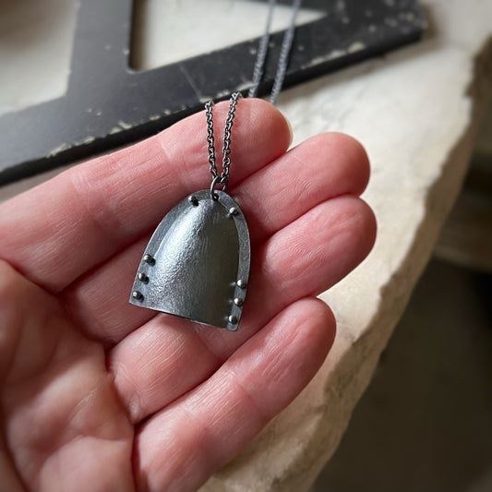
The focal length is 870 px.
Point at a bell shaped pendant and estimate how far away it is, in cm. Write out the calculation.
Location: (197, 261)
Opposite edges: (180, 315), (221, 191)
Apparent span = √((221 - 180)² + (315 - 191)²) = 131 px
Real span ≈ 2.5 cm
Depth = focal length × real span / apparent span = 870 × 2.5 / 131 = 16.6 cm
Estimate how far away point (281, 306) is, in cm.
16.8
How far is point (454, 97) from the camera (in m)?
0.217
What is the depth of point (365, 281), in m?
0.189
